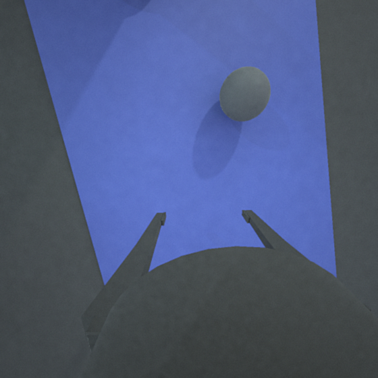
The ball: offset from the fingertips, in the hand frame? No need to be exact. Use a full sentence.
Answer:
The hand-frame displacement from the fingertips to the ball is 35 mm to the right, 93 mm up and 35 mm forward.
